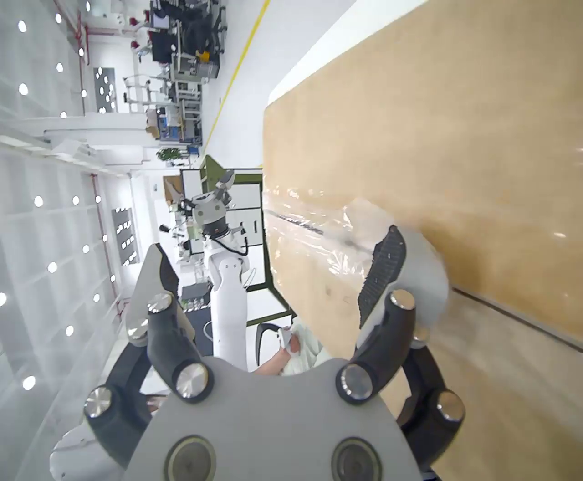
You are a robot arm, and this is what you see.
From the viewpoint of this shot, is the closed brown cardboard box at pixel (456, 114) under 0.04 m away? Answer yes or no. -> No
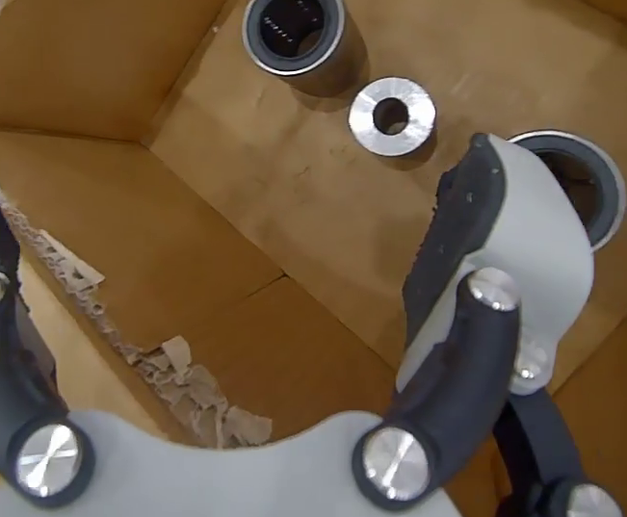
From the viewpoint of this shot, is the dark cylinder at pixel (297, 30) under 0.38 m away? Answer yes or no. -> Yes
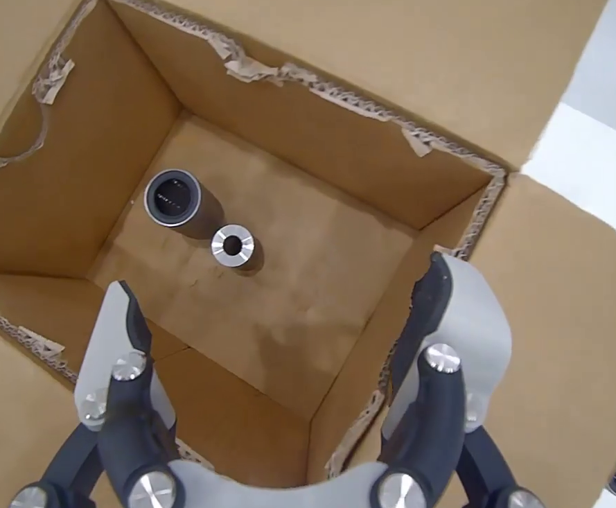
From the viewpoint of this shot, is the silver tube at pixel (233, 244) under 0.2 m away? Answer yes or no. -> No
